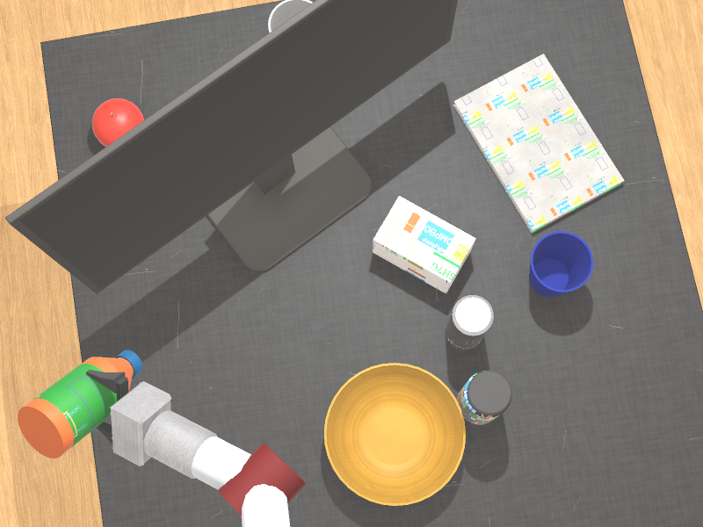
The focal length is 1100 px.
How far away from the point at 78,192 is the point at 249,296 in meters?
0.466

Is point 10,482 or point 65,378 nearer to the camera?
point 65,378

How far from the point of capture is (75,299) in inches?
61.19

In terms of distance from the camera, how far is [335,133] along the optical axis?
62.71 inches

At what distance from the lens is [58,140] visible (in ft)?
5.269

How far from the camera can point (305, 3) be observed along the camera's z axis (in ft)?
5.033

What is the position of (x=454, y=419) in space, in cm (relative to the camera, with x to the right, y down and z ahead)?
(13.8, 20.8, 147.0)

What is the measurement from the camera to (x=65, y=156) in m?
1.601

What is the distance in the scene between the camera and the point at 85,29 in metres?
2.450

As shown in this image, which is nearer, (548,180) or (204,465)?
(204,465)

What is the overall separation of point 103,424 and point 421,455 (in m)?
0.487

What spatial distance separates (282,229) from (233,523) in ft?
1.350

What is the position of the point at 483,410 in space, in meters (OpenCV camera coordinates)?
(0.165, 0.184, 1.374)

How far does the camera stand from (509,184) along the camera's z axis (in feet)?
5.139

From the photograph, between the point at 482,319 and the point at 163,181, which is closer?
the point at 163,181

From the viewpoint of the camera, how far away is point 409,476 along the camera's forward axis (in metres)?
1.483

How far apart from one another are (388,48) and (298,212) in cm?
30.6
